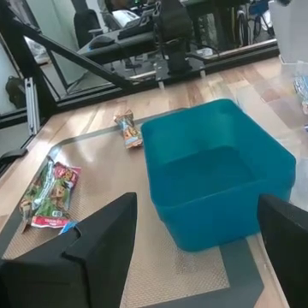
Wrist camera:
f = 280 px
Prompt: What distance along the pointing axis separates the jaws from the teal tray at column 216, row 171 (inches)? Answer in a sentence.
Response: Looking down the gripper's axis, the fingertips are behind the teal tray at column 216, row 171 by 9.1 in.

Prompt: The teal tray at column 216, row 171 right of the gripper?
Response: yes

